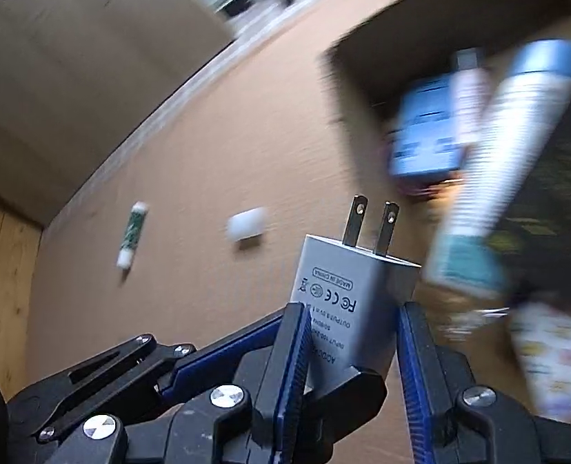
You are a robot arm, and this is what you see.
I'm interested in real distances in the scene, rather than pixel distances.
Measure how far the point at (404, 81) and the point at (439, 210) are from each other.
about 4.1 inches

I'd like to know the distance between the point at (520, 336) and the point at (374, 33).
about 7.6 inches

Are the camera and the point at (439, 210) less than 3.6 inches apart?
no

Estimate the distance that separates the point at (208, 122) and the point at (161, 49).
about 5.8 inches

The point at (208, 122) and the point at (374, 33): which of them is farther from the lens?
the point at (208, 122)

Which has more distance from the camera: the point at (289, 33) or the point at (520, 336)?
the point at (289, 33)

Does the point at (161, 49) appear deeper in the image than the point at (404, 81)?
yes

